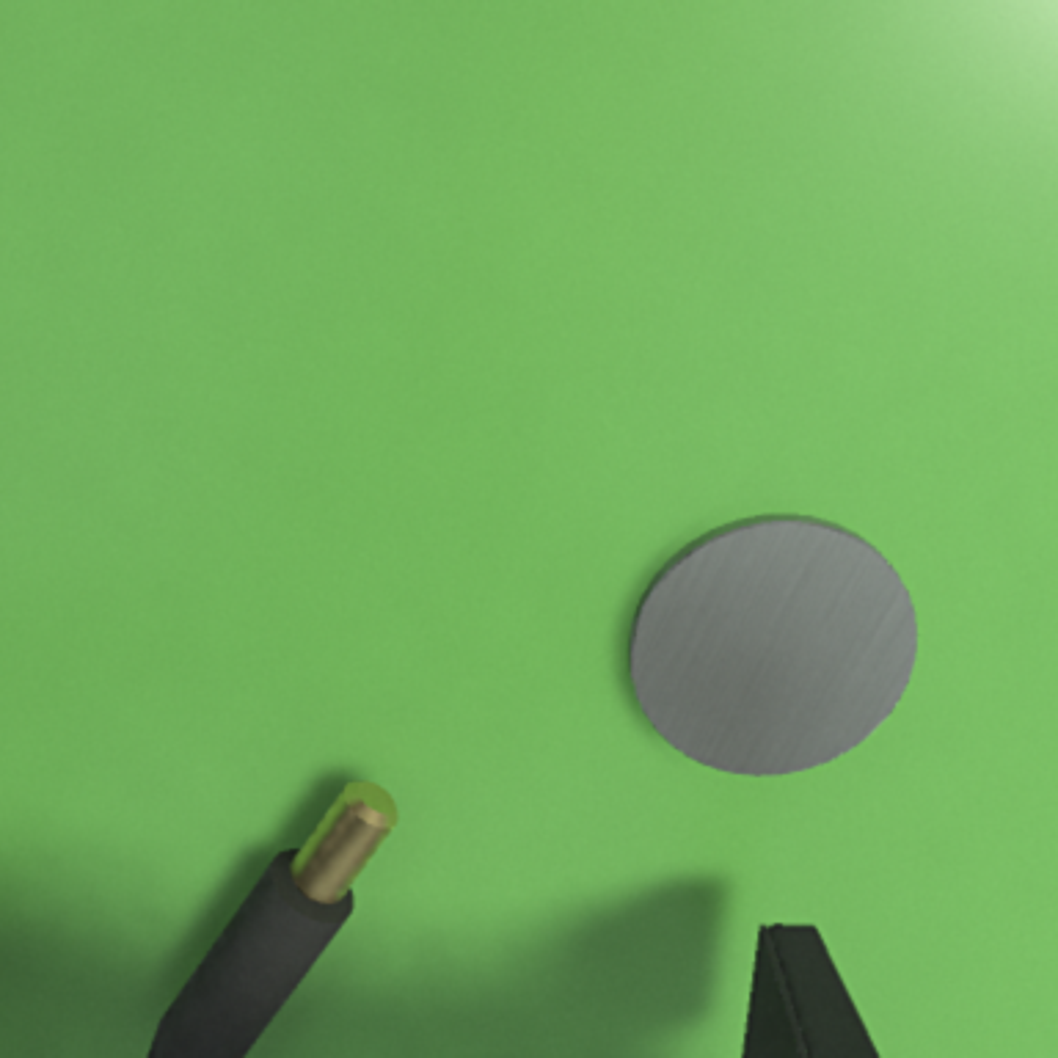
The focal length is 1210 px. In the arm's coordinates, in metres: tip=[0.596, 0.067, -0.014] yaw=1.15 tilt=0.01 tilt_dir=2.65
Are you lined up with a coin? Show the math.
Coin: at (772, 646)
Spot straight below the gripper: (349, 923)
Gap right in the picture: about 0.037 m
Gap up in the picture: about 0.031 m
Picture right, in the arm's axes = (cos(yaw), sin(yaw)) = (cos(1.15), sin(1.15)) = (0.408, 0.913)
Picture up, in the arm's axes = (-sin(yaw), cos(yaw)) = (-0.913, 0.408)
Move = gap right * picture right + gap up * picture up = 0.037 * (0.408, 0.913) + 0.031 * (-0.913, 0.408) = (-0.013, 0.046) m
New position = tip + move = (0.596, 0.067) + (-0.013, 0.046) = (0.583, 0.113) m
Length of the move = sqrt((-0.013)^2 + 0.046^2) = 0.048 m
Lined up (within 0.02 m)? 0.048 >= 0.02, so no
